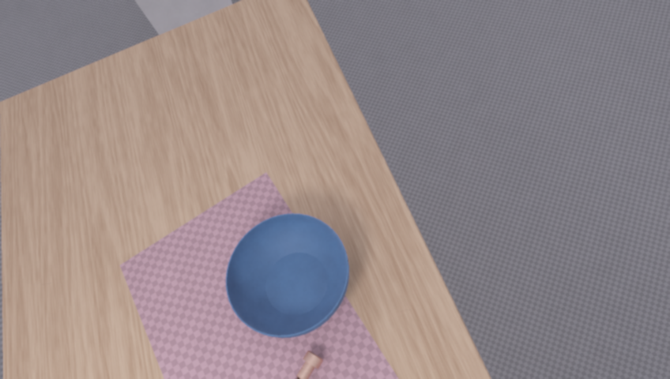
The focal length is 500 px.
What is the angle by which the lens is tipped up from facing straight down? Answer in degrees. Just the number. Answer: 29
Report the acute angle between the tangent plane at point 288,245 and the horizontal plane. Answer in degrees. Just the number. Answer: 34
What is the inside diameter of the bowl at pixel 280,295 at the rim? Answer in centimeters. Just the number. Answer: 17
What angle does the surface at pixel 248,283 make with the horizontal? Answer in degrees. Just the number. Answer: 43
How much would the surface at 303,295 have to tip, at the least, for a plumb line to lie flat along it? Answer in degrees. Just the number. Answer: 90
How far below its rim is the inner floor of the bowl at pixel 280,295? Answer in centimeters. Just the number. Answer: 6
